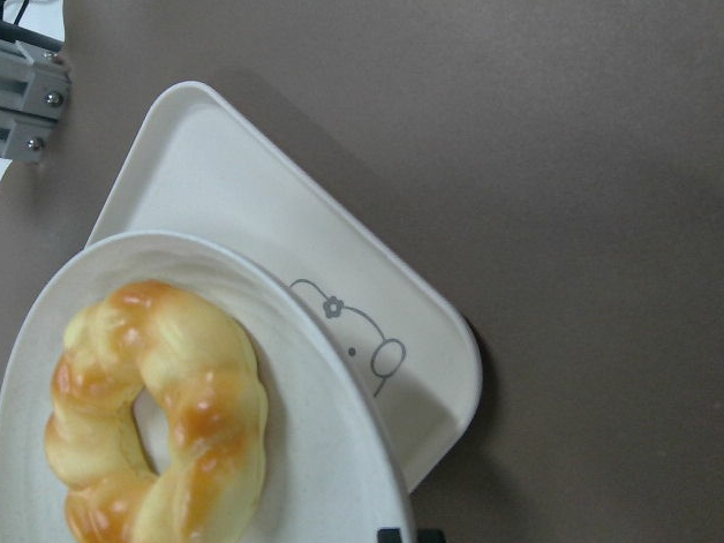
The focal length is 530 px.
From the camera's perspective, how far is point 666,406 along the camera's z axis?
6.56 inches

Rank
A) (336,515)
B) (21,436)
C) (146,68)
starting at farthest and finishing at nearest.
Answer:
(146,68) > (21,436) > (336,515)

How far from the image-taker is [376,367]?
0.731 ft

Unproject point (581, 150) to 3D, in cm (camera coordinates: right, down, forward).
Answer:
(7.4, -4.1, 17.9)

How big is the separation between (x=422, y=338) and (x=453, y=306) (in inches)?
0.72

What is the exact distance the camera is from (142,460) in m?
0.227

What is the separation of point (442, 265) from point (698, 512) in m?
0.114

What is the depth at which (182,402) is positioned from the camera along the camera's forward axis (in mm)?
186

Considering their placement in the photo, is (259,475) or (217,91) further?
(217,91)

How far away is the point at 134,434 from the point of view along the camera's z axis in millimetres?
231

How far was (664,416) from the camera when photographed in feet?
0.548

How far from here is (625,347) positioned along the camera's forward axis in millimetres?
173

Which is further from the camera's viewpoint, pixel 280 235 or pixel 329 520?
pixel 280 235

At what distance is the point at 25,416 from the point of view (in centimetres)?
25.4

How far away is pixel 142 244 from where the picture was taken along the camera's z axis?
8.09 inches

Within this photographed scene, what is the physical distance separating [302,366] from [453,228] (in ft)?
0.253

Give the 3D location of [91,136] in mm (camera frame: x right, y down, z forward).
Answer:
(-169, -84, 333)

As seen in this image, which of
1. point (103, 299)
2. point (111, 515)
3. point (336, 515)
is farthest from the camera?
point (103, 299)

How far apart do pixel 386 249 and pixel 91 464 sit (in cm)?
14.7

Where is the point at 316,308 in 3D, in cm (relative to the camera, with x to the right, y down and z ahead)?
(-2.0, 1.6, 23.9)

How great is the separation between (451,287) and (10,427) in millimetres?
218

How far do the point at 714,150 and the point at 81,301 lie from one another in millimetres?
246

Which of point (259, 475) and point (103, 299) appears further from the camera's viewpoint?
point (103, 299)
